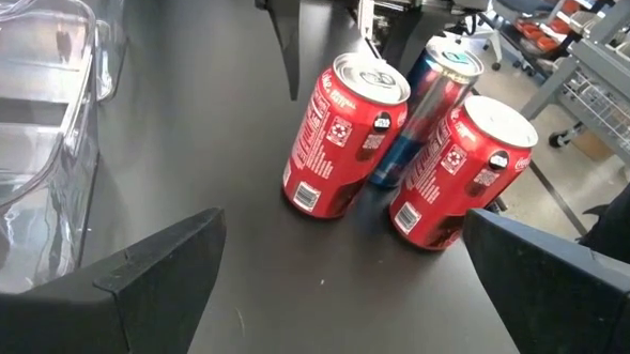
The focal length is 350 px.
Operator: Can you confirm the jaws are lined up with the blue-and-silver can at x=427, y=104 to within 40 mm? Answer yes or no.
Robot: No
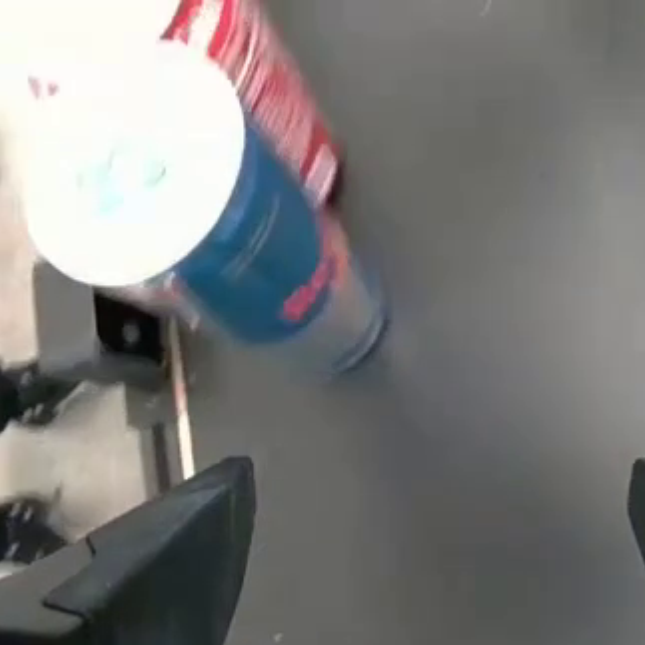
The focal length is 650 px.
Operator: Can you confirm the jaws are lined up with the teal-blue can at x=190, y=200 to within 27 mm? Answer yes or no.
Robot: No
